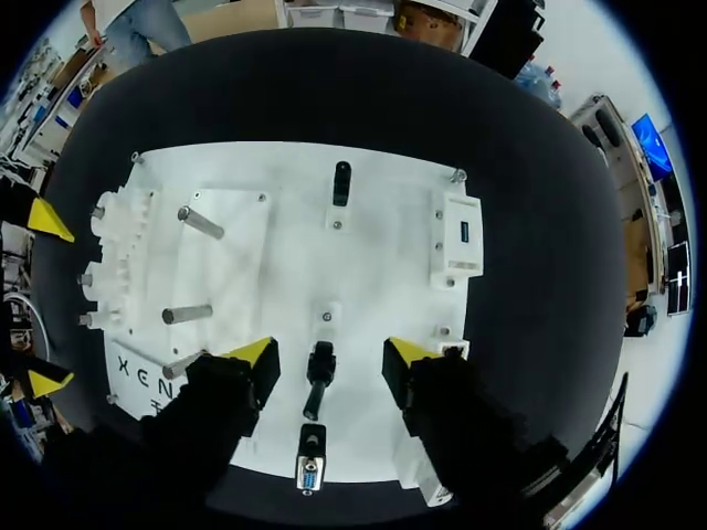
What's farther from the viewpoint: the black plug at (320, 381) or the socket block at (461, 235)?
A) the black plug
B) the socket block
B

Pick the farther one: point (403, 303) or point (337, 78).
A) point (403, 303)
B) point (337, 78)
B

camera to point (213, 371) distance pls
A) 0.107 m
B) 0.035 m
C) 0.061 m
C

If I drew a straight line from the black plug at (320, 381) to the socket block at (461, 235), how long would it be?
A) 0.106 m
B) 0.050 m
A

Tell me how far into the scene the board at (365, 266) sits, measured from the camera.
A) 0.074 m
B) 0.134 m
B

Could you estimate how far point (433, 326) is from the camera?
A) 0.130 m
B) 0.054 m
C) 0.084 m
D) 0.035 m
A

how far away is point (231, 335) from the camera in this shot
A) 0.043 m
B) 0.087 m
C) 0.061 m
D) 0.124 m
D

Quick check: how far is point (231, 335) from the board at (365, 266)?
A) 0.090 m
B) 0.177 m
A

